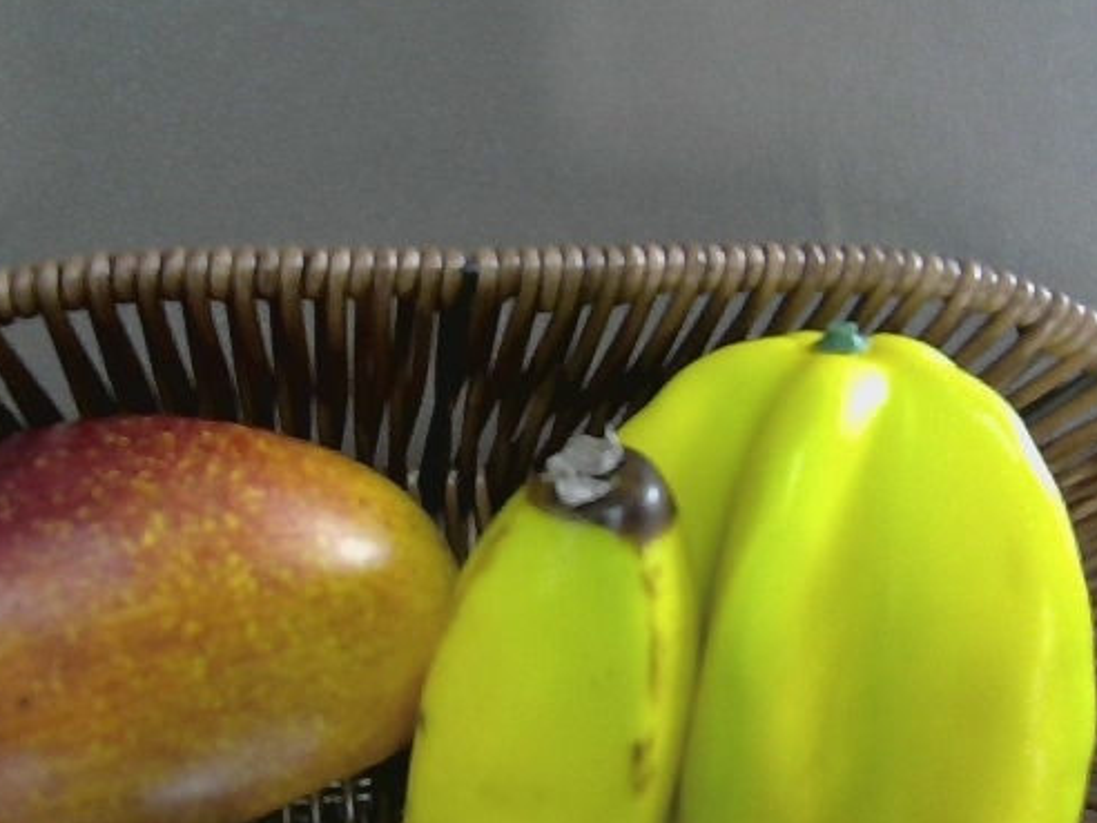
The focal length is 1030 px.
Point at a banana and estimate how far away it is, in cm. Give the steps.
Location: (562, 665)
Edges: (421, 705), (679, 746)
Apparent size = sqrt((679 - 421)^2 + (746 - 705)^2) = 261 px
Real size: about 3.2 cm
Depth = focal length * real size / apparent size = 1030 * 3.2 / 261 = 12.6 cm
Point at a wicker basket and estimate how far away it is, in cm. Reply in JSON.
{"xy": [440, 364], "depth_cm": 16.2}
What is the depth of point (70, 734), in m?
0.12
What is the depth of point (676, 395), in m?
0.14
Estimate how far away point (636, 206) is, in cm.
19.5
